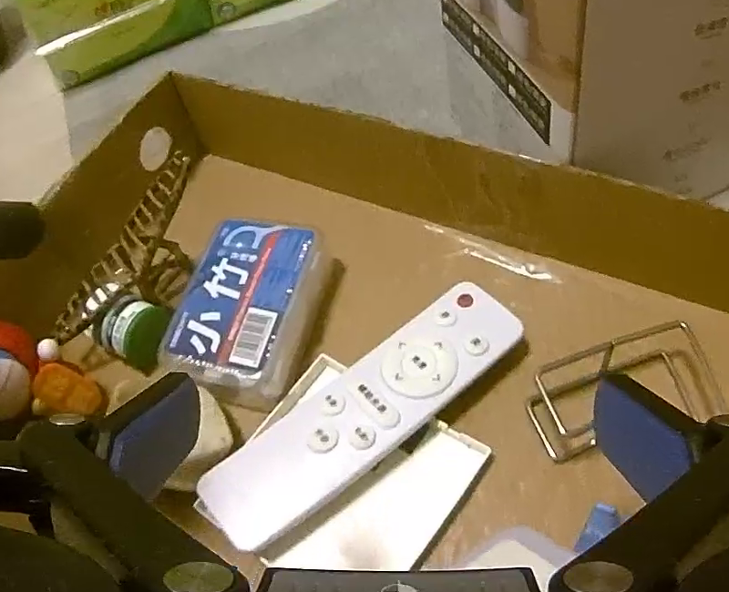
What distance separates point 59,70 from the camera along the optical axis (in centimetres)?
45.1

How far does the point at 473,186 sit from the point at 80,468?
0.247 meters

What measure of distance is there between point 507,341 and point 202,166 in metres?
0.212

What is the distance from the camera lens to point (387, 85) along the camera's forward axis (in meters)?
0.413

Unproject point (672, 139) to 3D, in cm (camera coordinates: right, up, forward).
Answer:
(13.6, 6.7, 27.5)

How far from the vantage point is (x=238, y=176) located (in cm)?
38.1

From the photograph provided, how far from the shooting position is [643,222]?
0.872ft

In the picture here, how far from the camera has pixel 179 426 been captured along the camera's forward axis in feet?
0.397

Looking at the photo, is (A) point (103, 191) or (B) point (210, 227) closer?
(A) point (103, 191)

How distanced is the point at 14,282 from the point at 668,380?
0.995ft

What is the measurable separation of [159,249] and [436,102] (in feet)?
0.606

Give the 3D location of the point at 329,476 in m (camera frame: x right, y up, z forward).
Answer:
(-0.014, -0.069, 0.253)

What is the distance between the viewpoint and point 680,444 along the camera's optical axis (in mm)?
96

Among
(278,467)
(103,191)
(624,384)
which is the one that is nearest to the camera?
(624,384)

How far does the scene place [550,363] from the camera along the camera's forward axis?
286mm

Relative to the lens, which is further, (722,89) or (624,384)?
(722,89)

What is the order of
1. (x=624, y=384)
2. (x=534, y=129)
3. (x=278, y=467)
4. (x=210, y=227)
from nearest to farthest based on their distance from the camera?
(x=624, y=384) → (x=278, y=467) → (x=534, y=129) → (x=210, y=227)

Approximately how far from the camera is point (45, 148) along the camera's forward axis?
433 mm

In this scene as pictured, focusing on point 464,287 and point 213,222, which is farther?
point 213,222

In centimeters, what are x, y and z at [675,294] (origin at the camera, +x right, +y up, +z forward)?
(14.2, -0.2, 29.1)

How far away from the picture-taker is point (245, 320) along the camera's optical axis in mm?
287

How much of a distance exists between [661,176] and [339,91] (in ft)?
0.692

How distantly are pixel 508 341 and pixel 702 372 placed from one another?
0.291ft
